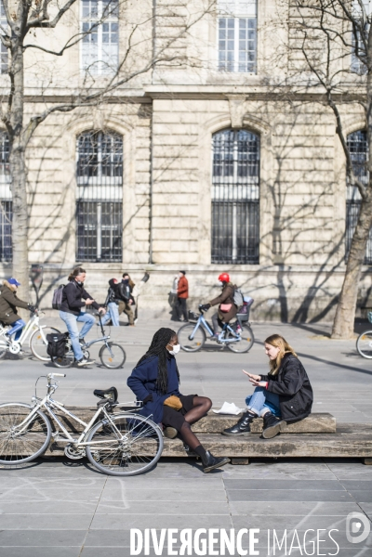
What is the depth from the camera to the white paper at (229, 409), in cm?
814.1
